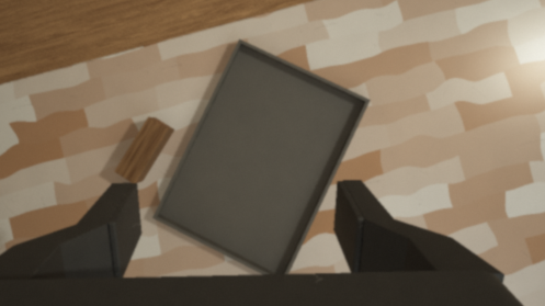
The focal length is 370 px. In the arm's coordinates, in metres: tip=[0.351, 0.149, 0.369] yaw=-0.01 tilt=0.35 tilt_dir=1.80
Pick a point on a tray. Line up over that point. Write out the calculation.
Tray: at (261, 160)
Where the gripper would land: (262, 153)
Offset right in the image ≈ -0.002 m
Offset up in the image ≈ -0.008 m
Image right, in the arm's axes = (cos(yaw), sin(yaw)) = (cos(-0.01), sin(-0.01)) = (1.000, -0.010)
Image up, in the arm's axes = (-sin(yaw), cos(yaw)) = (0.010, 1.000)
Move = offset right · image right + offset up · image up = -0.002 · (1.000, -0.010) + (-0.008) · (0.010, 1.000) = (-0.002, -0.008) m
Target = tip + move = (0.351, 0.149) + (-0.002, -0.008) = (0.349, 0.141) m
Length of the move = √((-0.002)² + (-0.008)²) = 0.008 m
Already lined up (within 0.02 m)? 0.008 < 0.02, so yes
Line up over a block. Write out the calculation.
Block: at (144, 150)
Where the gripper would land: (262, 153)
Offset right in the image ≈ -0.135 m
Offset up in the image ≈ 0.006 m
Image right, in the arm's axes = (cos(yaw), sin(yaw)) = (cos(-0.01), sin(-0.01)) = (1.000, -0.010)
Image up, in the arm's axes = (-sin(yaw), cos(yaw)) = (0.010, 1.000)
Move = offset right · image right + offset up · image up = -0.135 · (1.000, -0.010) + 0.006 · (0.010, 1.000) = (-0.135, 0.007) m
Target = tip + move = (0.351, 0.149) + (-0.135, 0.007) = (0.216, 0.156) m
Length of the move = √((-0.135)² + 0.007²) = 0.135 m
Already lined up (within 0.02 m)? 0.135 ≥ 0.02, so no
